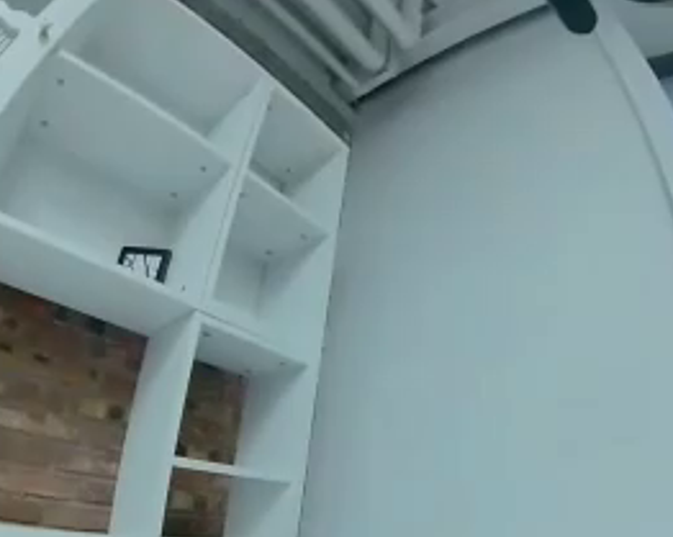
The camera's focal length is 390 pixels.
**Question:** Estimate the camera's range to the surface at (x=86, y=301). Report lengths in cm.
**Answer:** The depth is 65.8cm.

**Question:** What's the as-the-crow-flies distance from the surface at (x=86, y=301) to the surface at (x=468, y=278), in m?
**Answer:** Approximately 0.949m.

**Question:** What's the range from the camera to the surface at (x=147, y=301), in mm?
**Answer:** The depth is 636mm.

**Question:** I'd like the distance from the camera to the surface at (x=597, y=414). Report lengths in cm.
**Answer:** 71.3cm from the camera.

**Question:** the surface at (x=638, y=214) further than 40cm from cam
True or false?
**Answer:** true

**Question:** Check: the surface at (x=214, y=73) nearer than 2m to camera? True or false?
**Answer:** true

